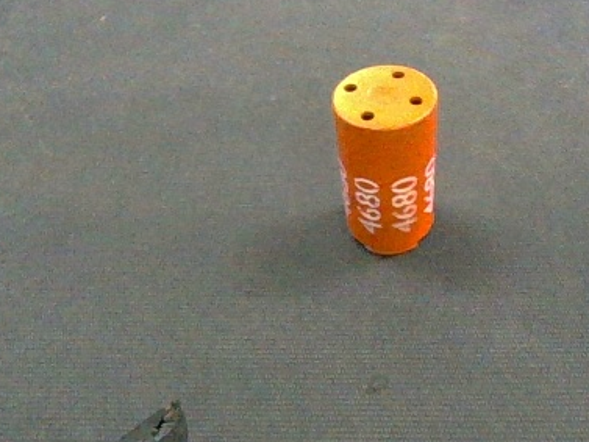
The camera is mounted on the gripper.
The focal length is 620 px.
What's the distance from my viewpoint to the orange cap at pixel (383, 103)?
It's roughly 25.2 cm from the lens.
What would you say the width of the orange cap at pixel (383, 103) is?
Just about 4.1 cm.
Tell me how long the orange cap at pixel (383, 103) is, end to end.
Estimated 8.5 cm.
